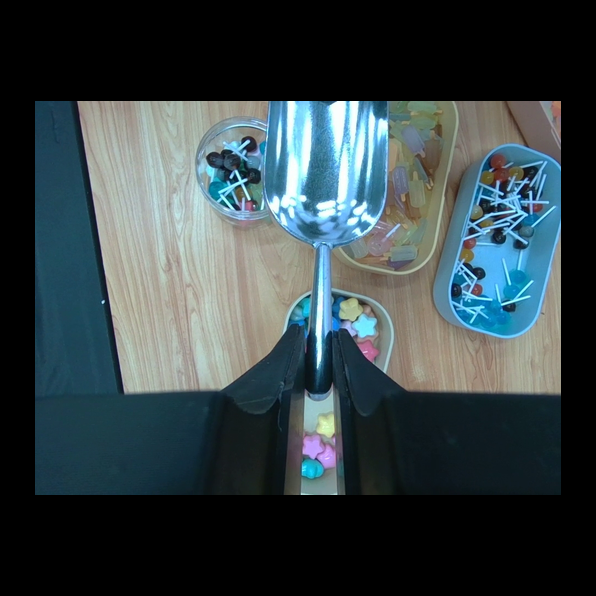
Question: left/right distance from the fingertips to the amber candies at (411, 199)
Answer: right 0.091 metres

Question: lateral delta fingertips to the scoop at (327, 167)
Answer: right 0.003 metres

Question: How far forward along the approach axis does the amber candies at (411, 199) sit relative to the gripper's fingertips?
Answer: 0.222 metres

